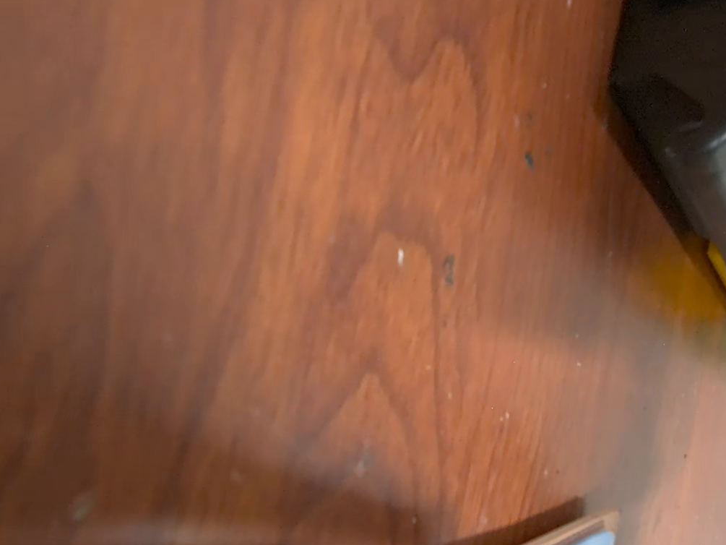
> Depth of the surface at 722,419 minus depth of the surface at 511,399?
The surface at 722,419 sits 13.9 cm further back.
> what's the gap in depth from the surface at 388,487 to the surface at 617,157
Something like 5.0 cm.
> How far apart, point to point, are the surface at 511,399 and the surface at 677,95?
7.9 cm
